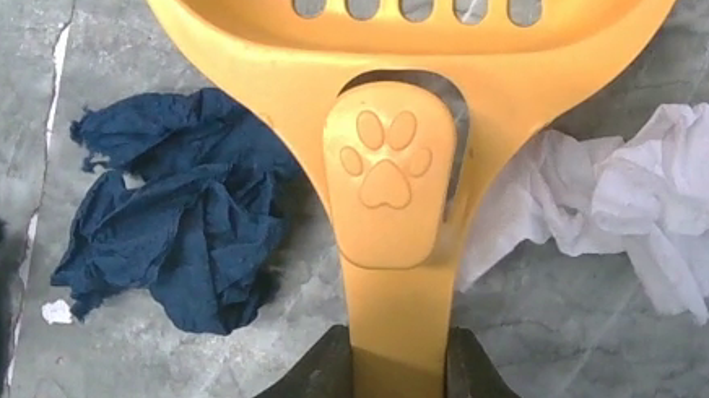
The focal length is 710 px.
> Is the separation between the dark blue scrap and the tool tip below 2.8 centimeters?
Nope
> How much do the fingers need to go left or right to get in line with the orange slotted scoop? (in cm)
left 0.1
